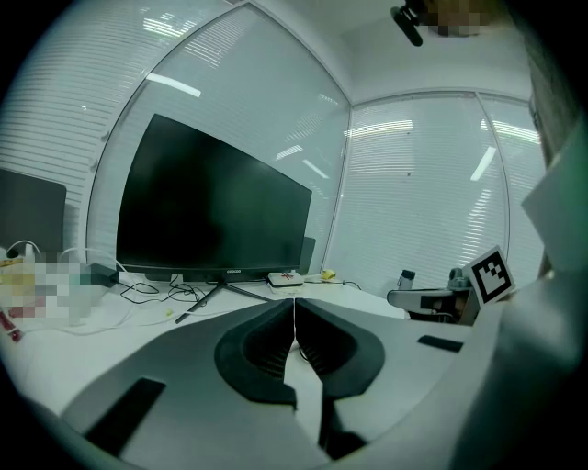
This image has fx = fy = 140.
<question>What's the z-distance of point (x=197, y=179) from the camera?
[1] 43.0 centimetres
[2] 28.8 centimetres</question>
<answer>[2] 28.8 centimetres</answer>
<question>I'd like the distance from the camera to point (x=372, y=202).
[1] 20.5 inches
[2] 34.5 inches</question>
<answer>[2] 34.5 inches</answer>
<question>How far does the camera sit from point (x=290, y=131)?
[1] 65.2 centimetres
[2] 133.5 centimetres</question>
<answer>[1] 65.2 centimetres</answer>
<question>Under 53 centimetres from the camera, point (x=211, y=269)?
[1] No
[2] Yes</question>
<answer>[2] Yes</answer>
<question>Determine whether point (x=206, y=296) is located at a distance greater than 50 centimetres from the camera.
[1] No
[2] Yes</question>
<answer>[1] No</answer>
